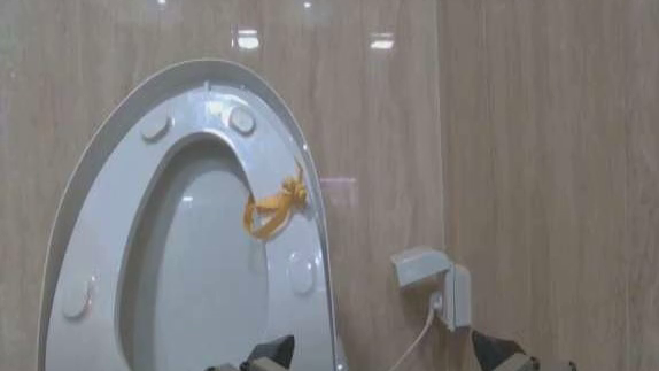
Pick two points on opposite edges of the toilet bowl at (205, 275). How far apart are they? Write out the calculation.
Real size: about 39.0 cm
Endpoints: (42, 300), (327, 258)
Apparent size = sqrt((327 - 42)^2 + (300 - 258)^2) = 288 px
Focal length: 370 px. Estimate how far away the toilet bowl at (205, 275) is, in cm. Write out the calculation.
Depth = focal length * real size / apparent size = 370 * 39.0 / 288 = 50.1 cm
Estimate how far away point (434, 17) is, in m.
0.890
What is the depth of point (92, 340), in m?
0.468
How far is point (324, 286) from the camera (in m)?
0.487
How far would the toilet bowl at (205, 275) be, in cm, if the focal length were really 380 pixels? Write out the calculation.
Depth = focal length * real size / apparent size = 380 * 39.0 / 288 = 51.5 cm
